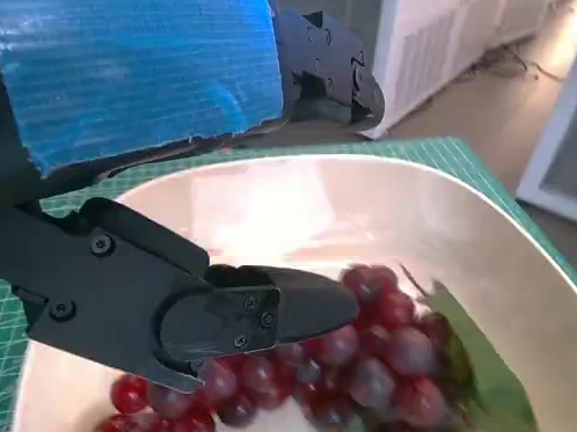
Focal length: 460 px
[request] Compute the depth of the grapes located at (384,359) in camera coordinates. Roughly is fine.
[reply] I'd estimate 7 in.
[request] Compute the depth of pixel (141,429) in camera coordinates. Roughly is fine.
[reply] I'd estimate 7 in.
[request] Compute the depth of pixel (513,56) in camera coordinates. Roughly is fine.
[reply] I'd estimate 100 in.
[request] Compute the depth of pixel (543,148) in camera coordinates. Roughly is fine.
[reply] I'd estimate 54 in.
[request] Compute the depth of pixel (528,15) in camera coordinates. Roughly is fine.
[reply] I'd estimate 104 in.
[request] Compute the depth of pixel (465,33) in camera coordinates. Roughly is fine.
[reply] I'd estimate 81 in.
